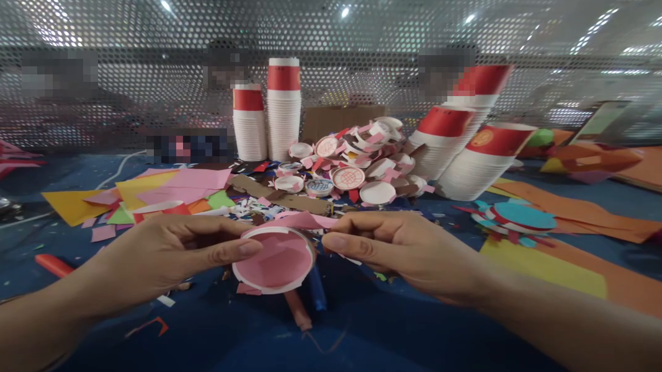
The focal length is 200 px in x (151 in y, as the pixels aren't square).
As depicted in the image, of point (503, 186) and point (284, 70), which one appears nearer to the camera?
point (284, 70)

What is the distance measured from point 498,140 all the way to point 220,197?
43.1cm

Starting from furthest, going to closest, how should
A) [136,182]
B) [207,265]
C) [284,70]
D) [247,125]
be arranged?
[247,125], [284,70], [136,182], [207,265]

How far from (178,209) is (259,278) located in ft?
0.47

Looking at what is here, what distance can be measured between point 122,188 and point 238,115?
0.28 m

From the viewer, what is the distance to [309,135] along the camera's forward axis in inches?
19.33

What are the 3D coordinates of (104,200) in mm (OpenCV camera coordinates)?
(-362, 27, 253)

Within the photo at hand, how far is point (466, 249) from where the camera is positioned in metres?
0.16

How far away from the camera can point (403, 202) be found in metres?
0.37

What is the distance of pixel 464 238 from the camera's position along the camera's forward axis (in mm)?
312

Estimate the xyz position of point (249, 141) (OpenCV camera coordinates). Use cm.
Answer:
(-18.5, -13.3, 44.0)

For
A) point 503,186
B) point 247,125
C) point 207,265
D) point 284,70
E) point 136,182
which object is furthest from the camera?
point 503,186

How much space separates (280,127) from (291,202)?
9.24 inches

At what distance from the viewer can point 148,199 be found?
0.886 feet

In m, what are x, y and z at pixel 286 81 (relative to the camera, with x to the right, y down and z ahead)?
(-0.084, -0.249, 0.383)

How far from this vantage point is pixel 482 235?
0.32 meters

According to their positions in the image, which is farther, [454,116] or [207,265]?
[454,116]

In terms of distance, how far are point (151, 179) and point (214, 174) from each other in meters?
0.11

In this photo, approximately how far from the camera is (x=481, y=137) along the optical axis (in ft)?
1.20

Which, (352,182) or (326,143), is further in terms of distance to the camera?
(326,143)

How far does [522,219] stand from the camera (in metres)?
0.32

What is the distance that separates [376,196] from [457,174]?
145mm

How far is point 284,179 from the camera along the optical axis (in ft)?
1.23
